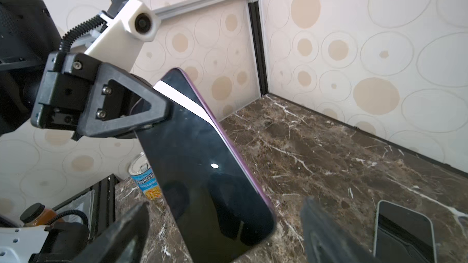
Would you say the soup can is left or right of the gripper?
Left

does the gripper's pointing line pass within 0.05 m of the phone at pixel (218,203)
Yes

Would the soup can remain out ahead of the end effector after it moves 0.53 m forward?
No

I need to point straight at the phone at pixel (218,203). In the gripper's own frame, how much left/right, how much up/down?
Left 0.003 m and down 0.024 m

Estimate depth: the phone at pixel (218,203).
~0.124 m

